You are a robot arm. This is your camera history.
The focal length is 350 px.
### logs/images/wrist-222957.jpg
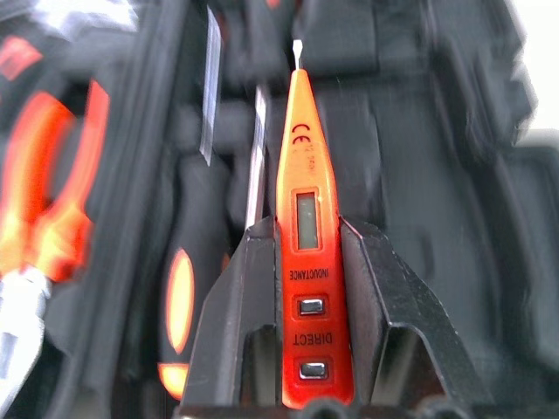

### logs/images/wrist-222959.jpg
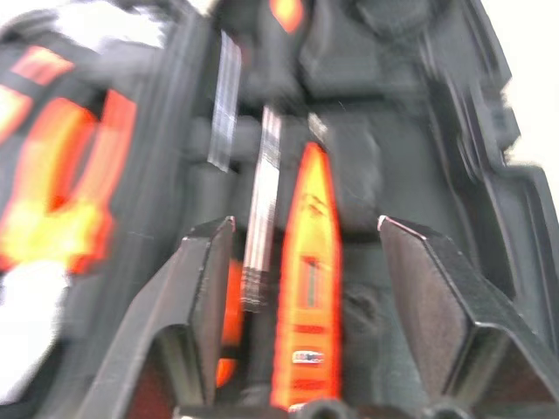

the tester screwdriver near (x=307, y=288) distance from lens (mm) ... 112
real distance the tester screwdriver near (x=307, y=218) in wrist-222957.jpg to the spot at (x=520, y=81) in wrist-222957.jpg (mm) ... 86
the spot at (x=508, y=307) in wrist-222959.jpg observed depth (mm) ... 61
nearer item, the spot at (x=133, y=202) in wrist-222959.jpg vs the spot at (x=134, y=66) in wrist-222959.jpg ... spot at (x=133, y=202) in wrist-222959.jpg
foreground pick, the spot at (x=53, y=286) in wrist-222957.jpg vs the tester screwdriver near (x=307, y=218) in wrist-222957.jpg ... tester screwdriver near (x=307, y=218) in wrist-222957.jpg
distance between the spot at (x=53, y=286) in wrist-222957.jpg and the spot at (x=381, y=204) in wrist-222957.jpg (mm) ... 115
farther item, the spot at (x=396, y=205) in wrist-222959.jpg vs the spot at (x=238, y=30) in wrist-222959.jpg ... spot at (x=238, y=30) in wrist-222959.jpg
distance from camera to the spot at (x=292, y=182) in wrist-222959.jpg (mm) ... 139
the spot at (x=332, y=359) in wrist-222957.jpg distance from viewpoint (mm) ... 77
